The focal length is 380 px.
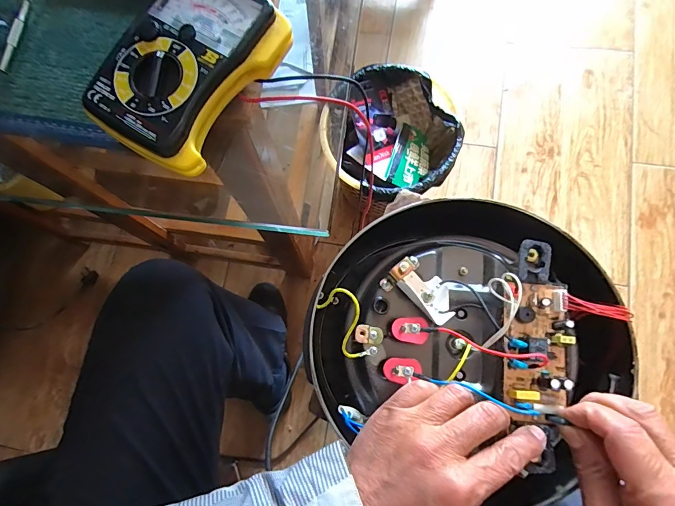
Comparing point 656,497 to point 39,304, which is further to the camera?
point 39,304

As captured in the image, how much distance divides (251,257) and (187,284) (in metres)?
0.475

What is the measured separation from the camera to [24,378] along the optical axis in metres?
0.852

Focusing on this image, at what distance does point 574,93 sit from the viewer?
102.2 centimetres

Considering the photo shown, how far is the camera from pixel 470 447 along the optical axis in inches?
10.23

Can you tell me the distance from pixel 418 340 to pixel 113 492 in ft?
1.043

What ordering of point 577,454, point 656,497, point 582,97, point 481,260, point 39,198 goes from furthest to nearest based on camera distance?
point 582,97 → point 39,198 → point 481,260 → point 577,454 → point 656,497

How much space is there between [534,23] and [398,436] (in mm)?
1198

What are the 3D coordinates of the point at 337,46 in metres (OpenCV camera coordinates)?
(-0.005, -0.463, 0.886)

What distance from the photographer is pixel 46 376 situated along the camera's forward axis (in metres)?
0.860

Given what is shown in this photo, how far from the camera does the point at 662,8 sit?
1.078 m

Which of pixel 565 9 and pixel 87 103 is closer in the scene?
pixel 87 103

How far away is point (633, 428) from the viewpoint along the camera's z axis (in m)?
0.259

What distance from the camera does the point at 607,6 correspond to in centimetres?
109.1

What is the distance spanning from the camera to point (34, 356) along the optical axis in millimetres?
864

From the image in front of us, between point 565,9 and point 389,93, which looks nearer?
point 389,93

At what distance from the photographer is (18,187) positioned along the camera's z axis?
65.4cm

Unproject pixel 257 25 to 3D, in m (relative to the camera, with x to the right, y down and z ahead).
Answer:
(-0.047, -0.130, 0.224)

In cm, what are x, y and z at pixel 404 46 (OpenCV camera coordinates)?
(17.3, -55.2, 107.5)

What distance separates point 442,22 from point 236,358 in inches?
42.11

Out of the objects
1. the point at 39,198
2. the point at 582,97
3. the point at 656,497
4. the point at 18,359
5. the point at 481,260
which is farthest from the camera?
the point at 582,97

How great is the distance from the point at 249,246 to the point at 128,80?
0.730m

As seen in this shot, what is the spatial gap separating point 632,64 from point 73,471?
4.535ft
